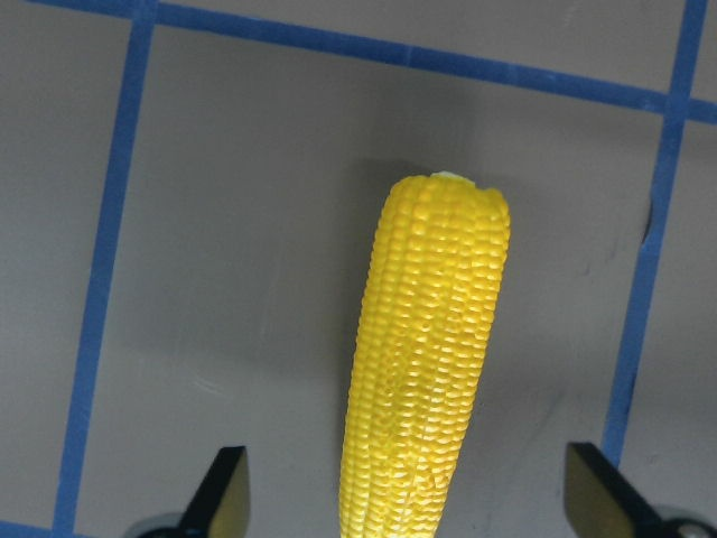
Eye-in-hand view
Input: Compare point (235,460) with the corn near (431,359): which one is closer to the camera?
Output: point (235,460)
Input: Compare point (699,107) with point (426,370): which one is closer to the camera?
Output: point (426,370)
Input: What's the distance to point (236,333) from the camera position? Give it in cm. Round it. Just the number.
Output: 23
Input: Compute the depth of point (640,281) in camera coordinates. Give it in cm. Round it. Just the number.
Output: 23
Input: Is point (180,478) less than 40 cm away from where the picture was taken? Write 1 for yes and 0 for no.
Output: 1
Input: From the viewpoint of this shot, is point (305,29) under 13 cm away? Write 1 for yes and 0 for no.
Output: 0
